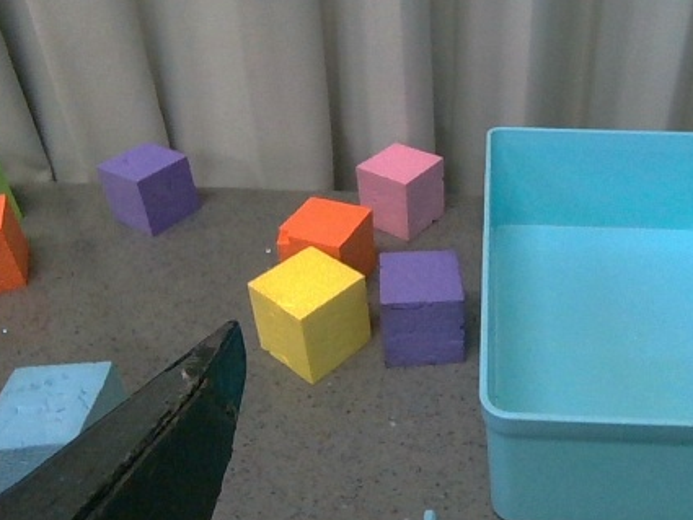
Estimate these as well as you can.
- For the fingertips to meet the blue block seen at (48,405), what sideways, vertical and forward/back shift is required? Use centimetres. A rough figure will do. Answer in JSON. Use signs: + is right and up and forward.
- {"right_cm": -24, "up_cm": -22, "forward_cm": 18}
